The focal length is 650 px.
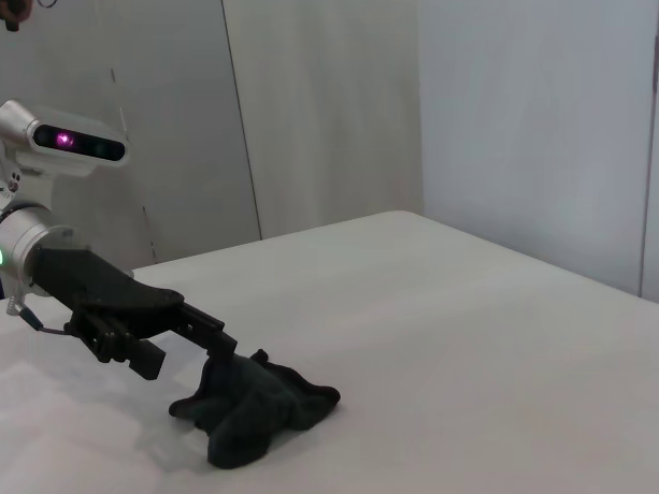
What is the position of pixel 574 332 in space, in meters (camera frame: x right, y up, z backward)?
(0.202, -0.070, -0.538)

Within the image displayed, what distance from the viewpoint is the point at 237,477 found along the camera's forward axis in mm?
396

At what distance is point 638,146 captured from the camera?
602 mm

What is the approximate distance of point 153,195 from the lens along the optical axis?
5.792 feet

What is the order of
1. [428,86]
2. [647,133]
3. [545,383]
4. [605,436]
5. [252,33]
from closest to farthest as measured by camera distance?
1. [605,436]
2. [545,383]
3. [647,133]
4. [428,86]
5. [252,33]

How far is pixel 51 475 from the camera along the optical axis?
41.3cm

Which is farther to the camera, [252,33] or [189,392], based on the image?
[252,33]

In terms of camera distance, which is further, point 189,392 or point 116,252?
point 116,252

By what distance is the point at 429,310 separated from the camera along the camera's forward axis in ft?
1.96

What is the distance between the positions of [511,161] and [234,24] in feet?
3.88

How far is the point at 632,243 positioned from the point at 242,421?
42.2 cm

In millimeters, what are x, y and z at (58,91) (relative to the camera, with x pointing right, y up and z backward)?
(-674, 387, -1642)

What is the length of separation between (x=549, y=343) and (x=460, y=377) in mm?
91

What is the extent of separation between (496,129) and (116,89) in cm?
121.1

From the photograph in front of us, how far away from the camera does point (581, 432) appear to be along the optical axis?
41.3 cm

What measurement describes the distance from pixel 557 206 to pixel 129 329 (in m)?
0.48

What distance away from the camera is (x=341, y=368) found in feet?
1.67

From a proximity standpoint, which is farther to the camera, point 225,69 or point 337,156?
point 225,69

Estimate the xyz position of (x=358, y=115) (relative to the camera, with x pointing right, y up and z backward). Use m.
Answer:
(0.055, 0.250, -1.236)

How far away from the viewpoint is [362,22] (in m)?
1.16

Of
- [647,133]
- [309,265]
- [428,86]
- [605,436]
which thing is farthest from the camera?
[428,86]

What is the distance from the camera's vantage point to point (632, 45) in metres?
0.58

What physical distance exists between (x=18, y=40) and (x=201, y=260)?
1134 mm
